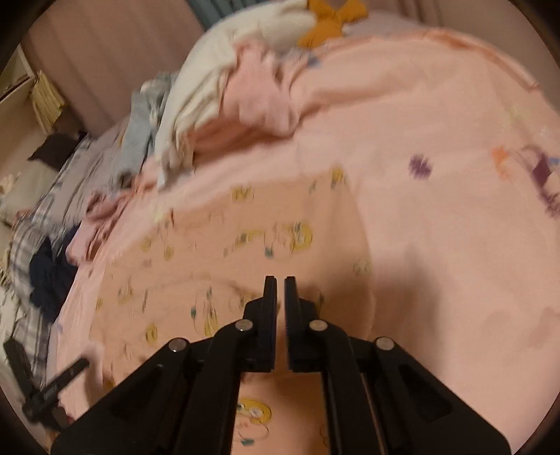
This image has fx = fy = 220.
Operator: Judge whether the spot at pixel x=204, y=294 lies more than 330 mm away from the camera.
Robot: no
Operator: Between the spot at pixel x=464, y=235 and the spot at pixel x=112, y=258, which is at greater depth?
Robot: the spot at pixel x=112, y=258
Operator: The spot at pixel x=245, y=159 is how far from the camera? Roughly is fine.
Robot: approximately 295 mm
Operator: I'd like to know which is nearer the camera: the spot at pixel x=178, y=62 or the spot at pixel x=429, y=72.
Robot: the spot at pixel x=429, y=72
